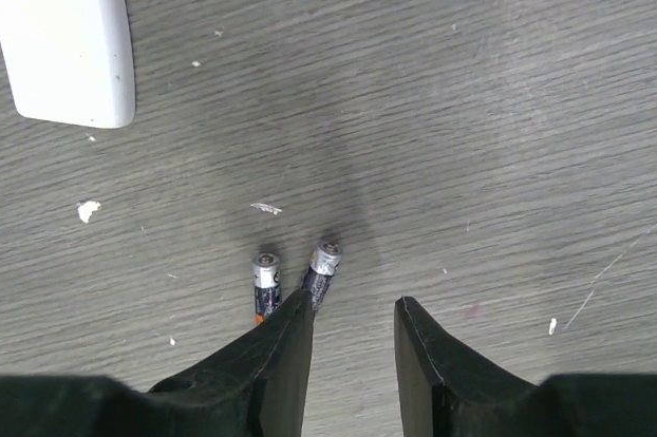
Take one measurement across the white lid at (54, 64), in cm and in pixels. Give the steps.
Real span: about 3.7 cm
Edge pixels: (5, 64), (133, 64)
Span in the image = 133 - 5 = 128 px
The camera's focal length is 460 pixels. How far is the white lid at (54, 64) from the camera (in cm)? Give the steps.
Distance from the camera = focal length * real span / span in the image = 460 * 3.7 / 128 = 13.3 cm
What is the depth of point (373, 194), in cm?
16.0
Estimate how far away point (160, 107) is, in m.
0.146
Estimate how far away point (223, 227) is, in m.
0.166
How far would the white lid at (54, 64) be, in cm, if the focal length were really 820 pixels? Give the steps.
Distance from the camera = focal length * real span / span in the image = 820 * 3.7 / 128 = 23.7 cm
